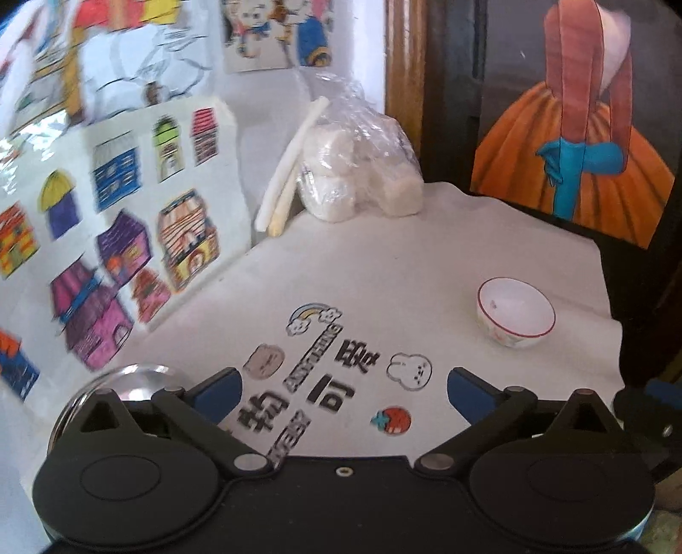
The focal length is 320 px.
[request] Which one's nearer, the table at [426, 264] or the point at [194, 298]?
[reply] point at [194, 298]
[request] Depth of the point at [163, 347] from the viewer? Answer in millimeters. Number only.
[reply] 292
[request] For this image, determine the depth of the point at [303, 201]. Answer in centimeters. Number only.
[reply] 47
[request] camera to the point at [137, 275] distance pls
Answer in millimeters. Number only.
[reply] 278
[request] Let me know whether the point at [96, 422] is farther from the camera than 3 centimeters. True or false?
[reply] True
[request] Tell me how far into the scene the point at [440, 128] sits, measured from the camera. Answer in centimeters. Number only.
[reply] 72
